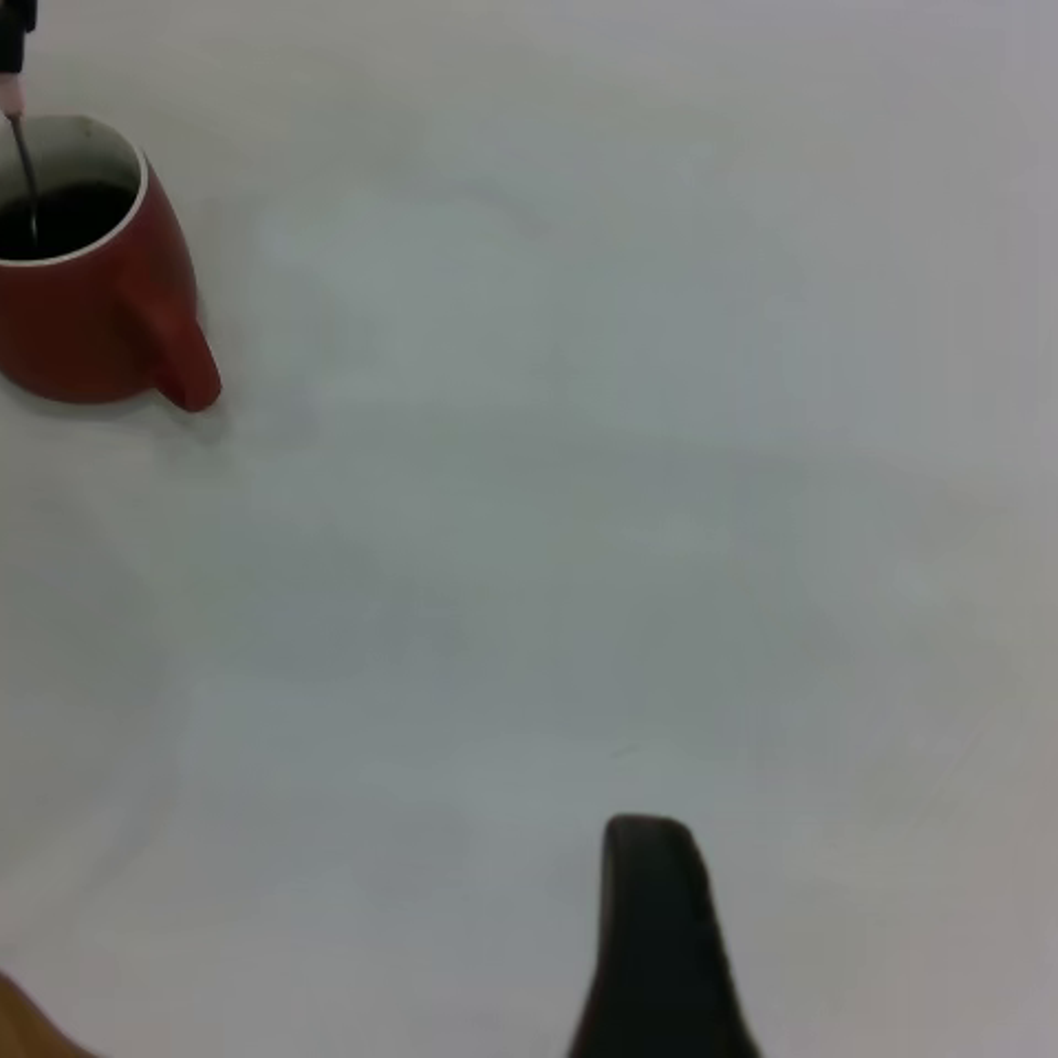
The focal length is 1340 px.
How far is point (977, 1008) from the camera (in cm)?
45.3
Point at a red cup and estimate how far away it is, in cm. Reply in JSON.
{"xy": [91, 325], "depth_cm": 53.6}
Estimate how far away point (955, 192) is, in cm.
63.8
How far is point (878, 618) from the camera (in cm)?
52.6
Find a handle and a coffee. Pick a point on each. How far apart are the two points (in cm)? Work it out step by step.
Handle: at (184, 373), depth ≈ 54.2 cm
Coffee: at (82, 214), depth ≈ 57.2 cm
Gap in the image plane ≈ 8.5 cm
Depth gap = 57.2 - 54.2 = 3.0 cm
Total distance = √(gap in the image plane² + depth gap²) = √(8.5² + 3.0²) = 9.0 cm
